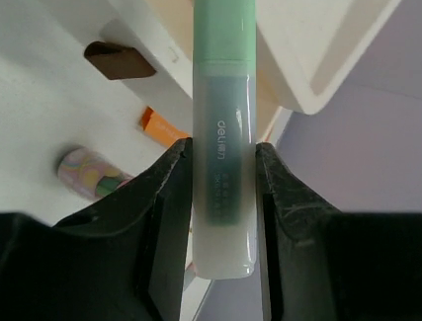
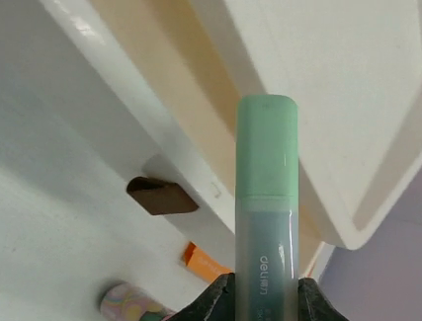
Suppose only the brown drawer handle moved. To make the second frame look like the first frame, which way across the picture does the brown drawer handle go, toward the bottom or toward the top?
toward the top
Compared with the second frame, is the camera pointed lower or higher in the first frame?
lower
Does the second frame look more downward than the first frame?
no
